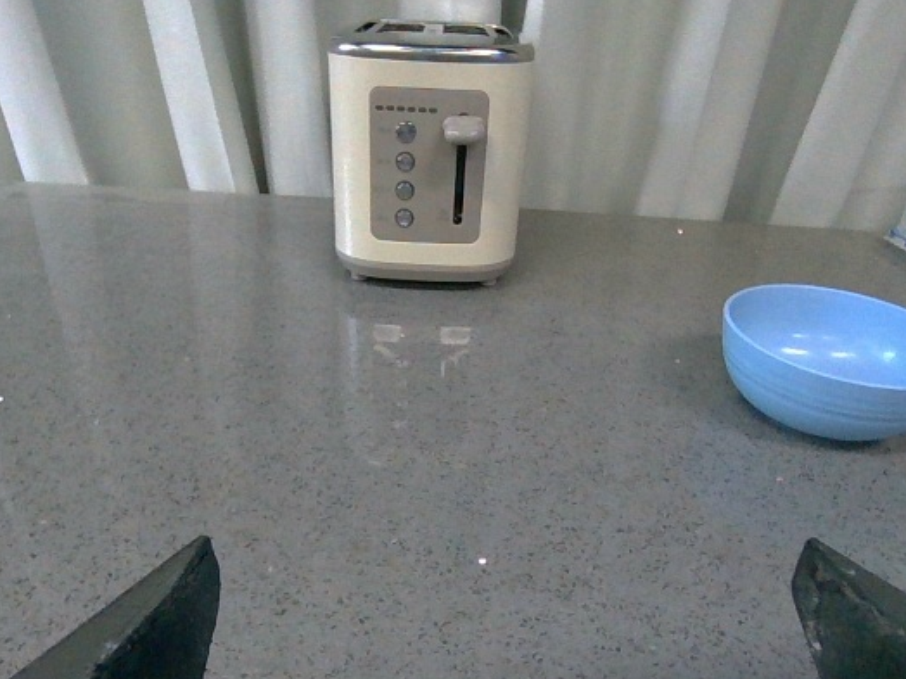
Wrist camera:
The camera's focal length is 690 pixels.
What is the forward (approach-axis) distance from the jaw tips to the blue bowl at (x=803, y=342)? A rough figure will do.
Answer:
0.35 m
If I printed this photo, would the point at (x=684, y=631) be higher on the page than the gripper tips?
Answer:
no
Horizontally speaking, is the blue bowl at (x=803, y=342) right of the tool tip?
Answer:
yes
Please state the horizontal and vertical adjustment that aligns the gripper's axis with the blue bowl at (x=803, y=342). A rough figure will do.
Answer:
right by 0.24 m and down by 0.12 m
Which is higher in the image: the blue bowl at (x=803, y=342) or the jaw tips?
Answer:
the blue bowl at (x=803, y=342)
